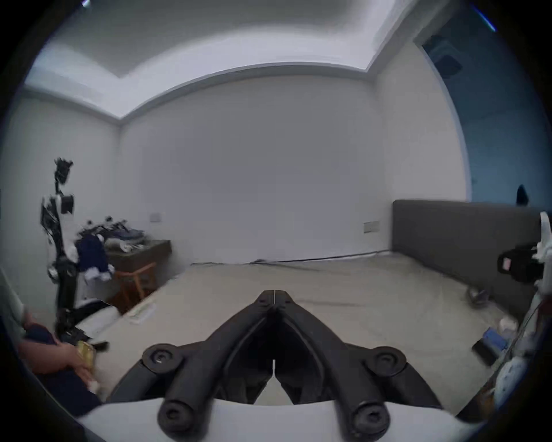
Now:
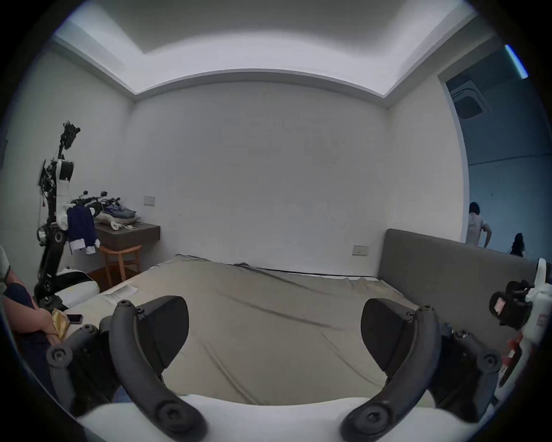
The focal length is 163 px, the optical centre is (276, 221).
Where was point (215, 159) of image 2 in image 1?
[212, 163]
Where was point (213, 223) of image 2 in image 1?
[222, 226]
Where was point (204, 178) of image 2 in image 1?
[205, 184]
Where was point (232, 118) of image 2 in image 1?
[221, 119]
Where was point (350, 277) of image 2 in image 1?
[366, 254]
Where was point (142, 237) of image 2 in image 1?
[154, 254]
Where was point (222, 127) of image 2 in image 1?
[212, 130]
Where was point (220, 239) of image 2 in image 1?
[232, 241]
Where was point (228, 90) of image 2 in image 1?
[211, 93]
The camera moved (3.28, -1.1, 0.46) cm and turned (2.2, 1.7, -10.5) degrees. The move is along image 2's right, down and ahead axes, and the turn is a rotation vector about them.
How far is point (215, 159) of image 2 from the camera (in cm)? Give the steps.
Match in image 1: (212, 163)
Lens distortion: too large to triangulate
Depth ~ 134.8 cm
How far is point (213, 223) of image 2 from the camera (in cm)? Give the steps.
Match in image 1: (222, 226)
Lens distortion: small
With the camera's turn undone = (222, 226) rotated by (-2.2, -1.7, 10.5) degrees = (216, 222)
Disparity in x = 216 - 213 = 3 px, too small to triangulate
Depth ~ 139.7 cm
